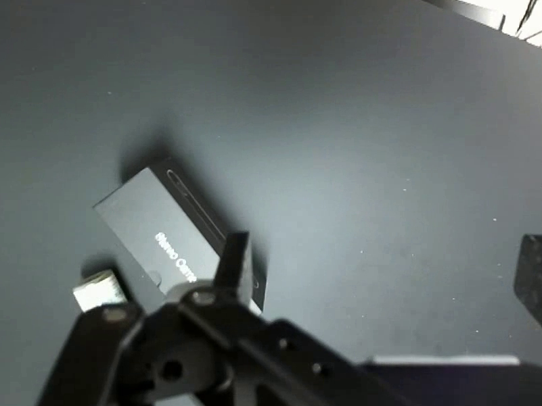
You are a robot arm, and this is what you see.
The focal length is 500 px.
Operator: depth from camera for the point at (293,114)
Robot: About 60.2 cm.
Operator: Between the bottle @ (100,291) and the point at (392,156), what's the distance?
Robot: About 38.9 cm apart.
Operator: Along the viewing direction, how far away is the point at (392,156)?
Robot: Approximately 60.7 cm.
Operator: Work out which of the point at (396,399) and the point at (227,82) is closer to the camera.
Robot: The point at (396,399), by the look of it.
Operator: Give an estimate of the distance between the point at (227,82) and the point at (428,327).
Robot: It's about 41.2 cm.
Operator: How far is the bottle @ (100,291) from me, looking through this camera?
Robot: The camera is 60.5 cm from the bottle @ (100,291).
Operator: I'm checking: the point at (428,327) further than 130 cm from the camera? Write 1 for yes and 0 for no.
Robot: 0
